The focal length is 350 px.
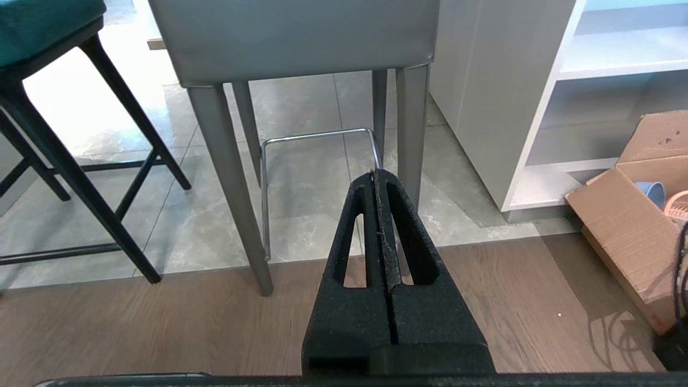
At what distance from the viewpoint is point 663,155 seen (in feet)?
2.770

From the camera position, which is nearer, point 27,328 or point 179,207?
point 27,328

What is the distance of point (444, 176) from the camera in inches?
47.72

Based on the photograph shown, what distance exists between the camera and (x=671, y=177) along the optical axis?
0.895 metres

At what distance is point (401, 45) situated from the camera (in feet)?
1.732

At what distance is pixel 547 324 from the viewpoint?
806 millimetres

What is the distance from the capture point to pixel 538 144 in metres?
1.106

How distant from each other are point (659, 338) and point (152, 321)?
1.176 m

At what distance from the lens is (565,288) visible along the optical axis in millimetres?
873

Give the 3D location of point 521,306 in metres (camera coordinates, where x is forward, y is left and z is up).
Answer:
(0.840, -0.429, -0.274)

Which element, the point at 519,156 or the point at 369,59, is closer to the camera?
the point at 369,59

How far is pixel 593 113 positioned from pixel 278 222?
1.127 meters

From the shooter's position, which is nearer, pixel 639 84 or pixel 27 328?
pixel 27 328

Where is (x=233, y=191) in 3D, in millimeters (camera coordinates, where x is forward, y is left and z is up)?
(670, 218, 6)

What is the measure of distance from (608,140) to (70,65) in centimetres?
282.5

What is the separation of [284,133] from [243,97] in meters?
0.495

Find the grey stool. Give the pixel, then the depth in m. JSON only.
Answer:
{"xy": [301, 37], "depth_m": 0.504}

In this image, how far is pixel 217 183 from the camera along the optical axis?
4.055 ft
